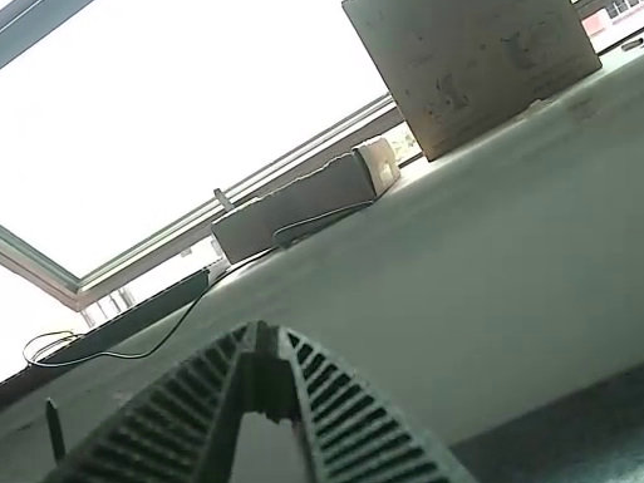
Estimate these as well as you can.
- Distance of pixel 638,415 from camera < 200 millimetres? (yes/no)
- No
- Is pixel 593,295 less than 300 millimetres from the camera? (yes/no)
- No
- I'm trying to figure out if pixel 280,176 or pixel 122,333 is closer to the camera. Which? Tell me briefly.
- Pixel 122,333, I think.
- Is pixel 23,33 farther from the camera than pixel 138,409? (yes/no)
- Yes
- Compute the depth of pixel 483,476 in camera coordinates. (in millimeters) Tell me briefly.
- Close to 531 millimetres.
